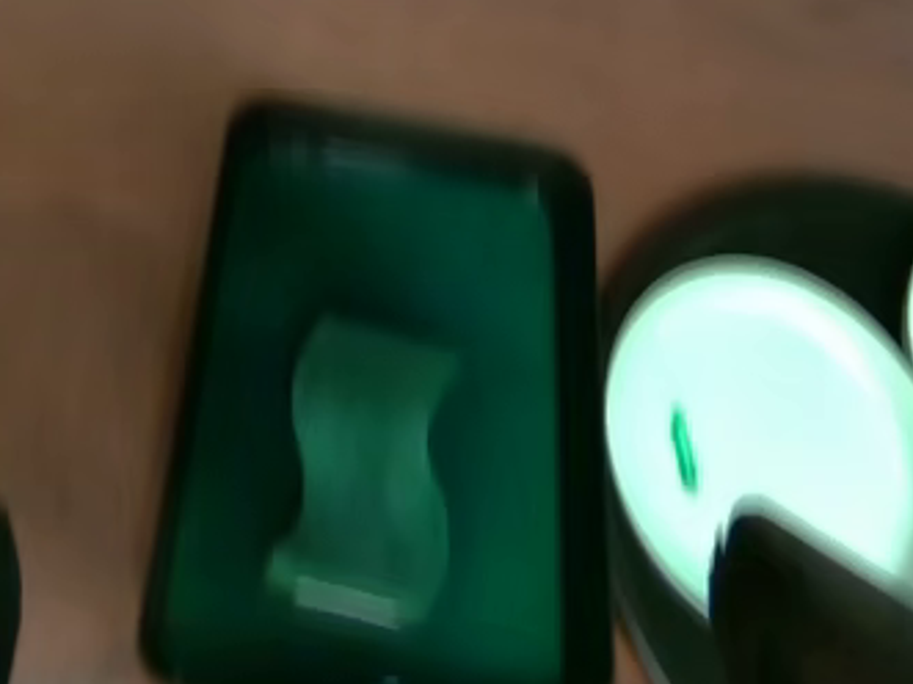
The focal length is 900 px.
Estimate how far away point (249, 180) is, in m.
0.460
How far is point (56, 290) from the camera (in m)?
0.418
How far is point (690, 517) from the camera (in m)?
0.421
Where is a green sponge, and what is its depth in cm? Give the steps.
Location: (357, 564)
Opposite edges: (349, 620), (389, 336)
Size in pixels = sqrt((389 - 349)^2 + (620 - 336)^2) = 287 px
Actual size ≈ 11.9 cm
Depth = focal length * actual size / size in pixels = 900 * 11.9 / 287 = 37.3 cm
